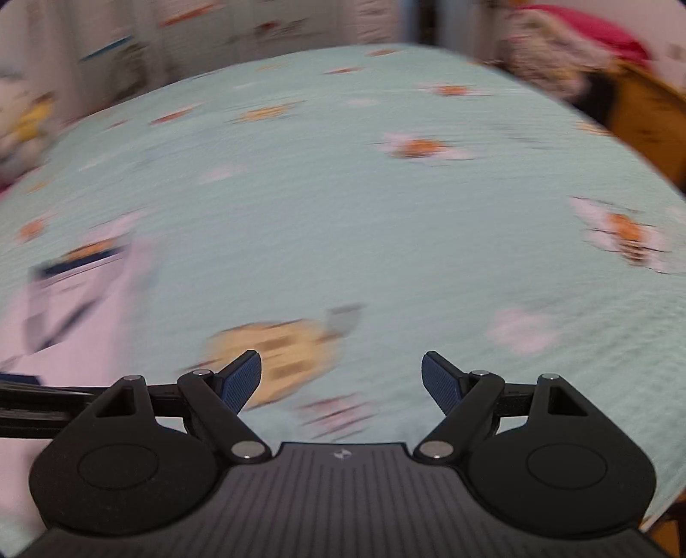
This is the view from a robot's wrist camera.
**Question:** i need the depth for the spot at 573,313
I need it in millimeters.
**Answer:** about 242 millimeters

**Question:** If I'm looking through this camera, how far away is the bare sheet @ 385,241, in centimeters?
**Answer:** about 31.7 centimeters

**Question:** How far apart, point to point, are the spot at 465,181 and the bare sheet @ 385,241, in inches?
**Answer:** about 6.4 inches

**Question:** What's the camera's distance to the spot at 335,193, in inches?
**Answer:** about 14.9 inches

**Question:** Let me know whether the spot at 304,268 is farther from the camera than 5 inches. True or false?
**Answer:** true

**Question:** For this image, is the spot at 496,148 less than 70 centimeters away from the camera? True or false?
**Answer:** true

